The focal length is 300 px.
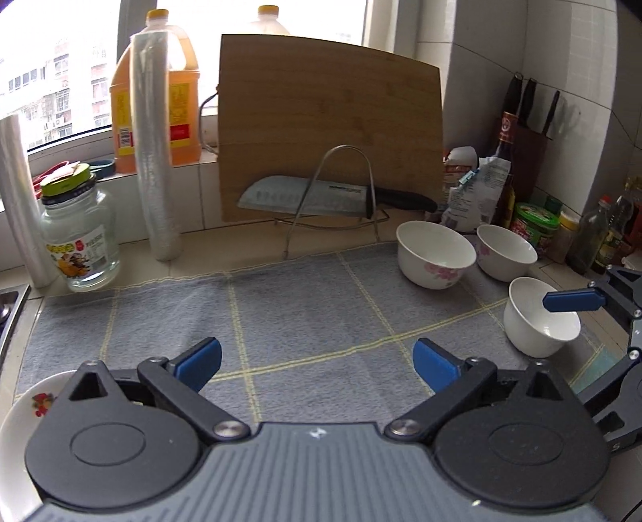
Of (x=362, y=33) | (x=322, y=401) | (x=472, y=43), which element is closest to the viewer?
(x=322, y=401)

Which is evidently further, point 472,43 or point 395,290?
point 472,43

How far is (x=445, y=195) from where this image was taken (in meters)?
0.51

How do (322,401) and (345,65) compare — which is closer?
(322,401)

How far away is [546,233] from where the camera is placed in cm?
43.3

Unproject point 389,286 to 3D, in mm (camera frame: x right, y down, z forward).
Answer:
(90, 21, 366)

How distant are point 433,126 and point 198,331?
1.484 ft

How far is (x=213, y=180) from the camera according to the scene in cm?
40.7

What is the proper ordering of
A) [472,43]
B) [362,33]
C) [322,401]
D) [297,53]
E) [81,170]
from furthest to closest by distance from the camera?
[362,33], [472,43], [297,53], [81,170], [322,401]

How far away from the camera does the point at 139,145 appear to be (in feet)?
0.93

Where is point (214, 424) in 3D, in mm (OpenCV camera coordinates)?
(-24, 36, 60)

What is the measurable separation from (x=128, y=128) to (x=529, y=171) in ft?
2.40

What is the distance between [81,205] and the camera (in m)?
0.26

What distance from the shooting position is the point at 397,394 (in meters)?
0.24

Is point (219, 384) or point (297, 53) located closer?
point (219, 384)

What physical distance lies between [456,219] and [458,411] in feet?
1.64

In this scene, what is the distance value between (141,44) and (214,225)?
297 millimetres

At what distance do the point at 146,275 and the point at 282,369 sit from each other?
0.743ft

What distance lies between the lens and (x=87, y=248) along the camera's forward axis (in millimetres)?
279

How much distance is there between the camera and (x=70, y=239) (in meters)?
0.26

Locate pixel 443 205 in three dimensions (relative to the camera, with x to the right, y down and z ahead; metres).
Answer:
(0.234, -0.120, 0.512)

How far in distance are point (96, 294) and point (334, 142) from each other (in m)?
0.37

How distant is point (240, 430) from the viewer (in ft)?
0.19
